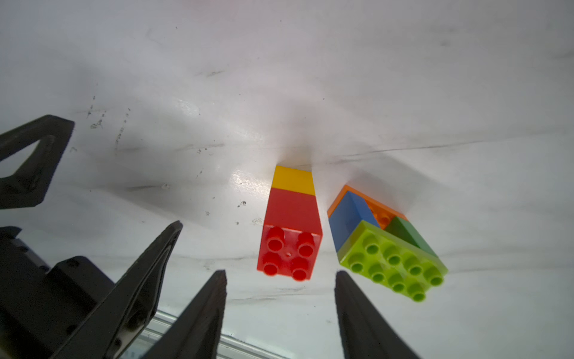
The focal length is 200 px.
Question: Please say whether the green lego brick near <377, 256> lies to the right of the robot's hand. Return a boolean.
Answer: true

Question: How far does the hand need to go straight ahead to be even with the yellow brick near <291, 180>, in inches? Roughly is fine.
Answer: approximately 3 inches

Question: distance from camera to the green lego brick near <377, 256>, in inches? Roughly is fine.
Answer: approximately 5 inches

